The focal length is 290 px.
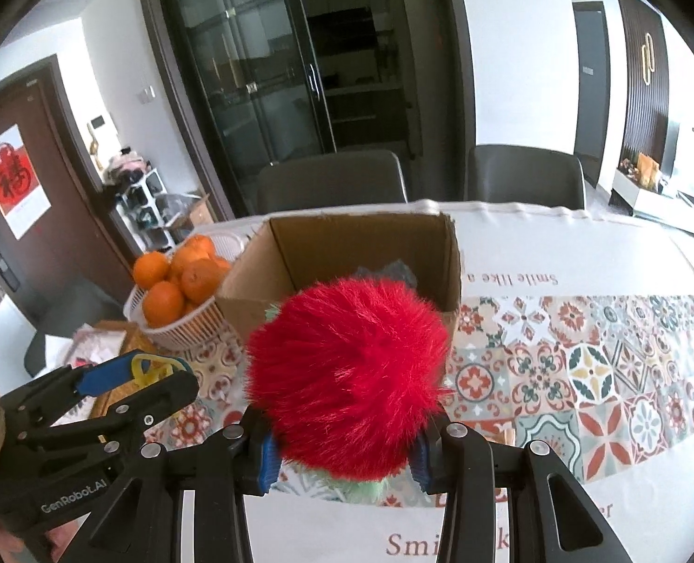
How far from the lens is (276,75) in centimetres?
117.6

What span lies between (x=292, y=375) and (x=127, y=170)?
191.7 centimetres

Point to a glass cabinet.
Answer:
(292,85)

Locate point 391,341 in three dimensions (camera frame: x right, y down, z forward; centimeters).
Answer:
(1.3, 1.7, 7.8)

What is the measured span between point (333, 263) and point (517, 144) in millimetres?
1341

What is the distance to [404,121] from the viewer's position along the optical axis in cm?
143.3

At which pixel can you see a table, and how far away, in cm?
[571,243], 45.5 cm

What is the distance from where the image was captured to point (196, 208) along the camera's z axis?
60.92 inches

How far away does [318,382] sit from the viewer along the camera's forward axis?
0.075 metres

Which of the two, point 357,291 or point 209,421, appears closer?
point 357,291

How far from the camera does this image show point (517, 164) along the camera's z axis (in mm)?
599

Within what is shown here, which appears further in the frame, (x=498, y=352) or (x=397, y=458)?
(x=498, y=352)

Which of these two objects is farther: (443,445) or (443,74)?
(443,74)

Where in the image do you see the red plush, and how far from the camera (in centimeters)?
(346, 378), 7.3 centimeters

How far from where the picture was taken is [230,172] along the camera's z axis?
5.272 feet

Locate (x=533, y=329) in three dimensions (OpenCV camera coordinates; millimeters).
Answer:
(267, 63, 343)

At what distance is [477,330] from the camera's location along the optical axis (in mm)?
362

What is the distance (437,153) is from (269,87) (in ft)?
3.286

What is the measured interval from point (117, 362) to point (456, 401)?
333 mm

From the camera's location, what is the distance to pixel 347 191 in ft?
2.158
